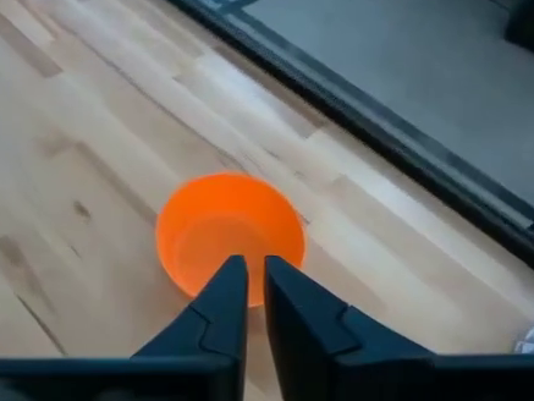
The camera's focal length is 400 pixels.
Query: Is the gripper going to be short of the bowl at [230, 232] even after moving 5 inches in the direction it points? Format: JSON
Result: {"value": true}
Query: Does the hand's line of travel pass the bowl at [230, 232] at a distance of 2 inches or less? Format: JSON
Result: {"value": false}
